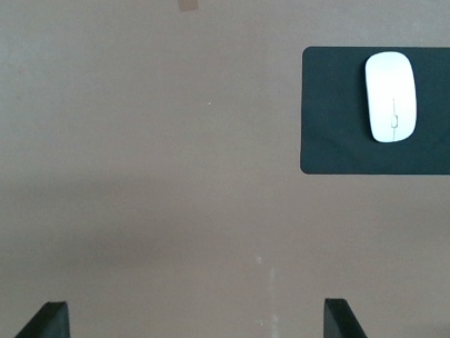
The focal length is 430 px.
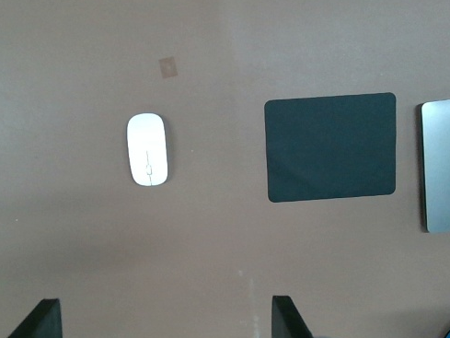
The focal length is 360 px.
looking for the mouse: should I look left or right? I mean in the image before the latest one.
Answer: right
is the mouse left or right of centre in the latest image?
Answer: left
